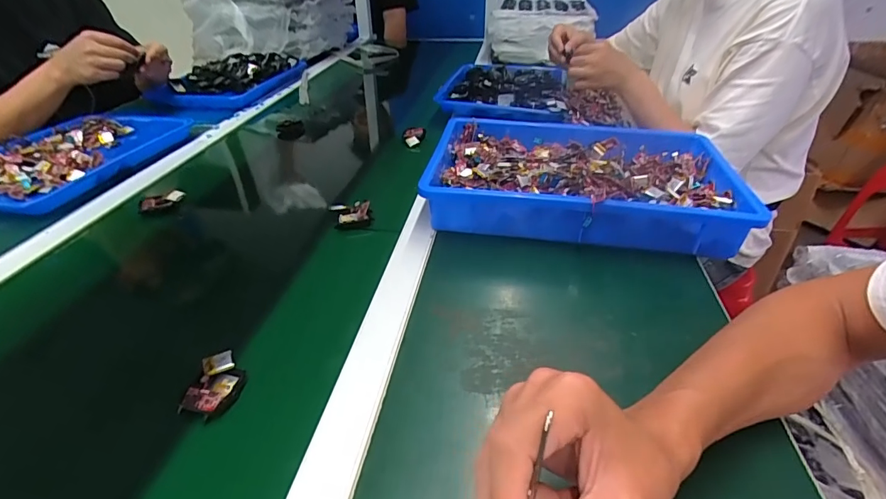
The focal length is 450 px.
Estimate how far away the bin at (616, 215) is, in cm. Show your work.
Edges: (418, 181), (771, 216)
True size ≈ 46.8 cm
Size in the image = √((771 − 418)² + (216 − 181)²) = 355 px
Distance from the camera = focal length × true size / size in the image = 450 × 46.8 / 355 = 59.3 cm
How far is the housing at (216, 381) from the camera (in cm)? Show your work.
Edges: (230, 349), (196, 413)
True size ≈ 5.8 cm
Size in the image = √((230 − 196)² + (413 − 349)²) = 72 px
Distance from the camera = focal length × true size / size in the image = 450 × 5.8 / 72 = 36.2 cm
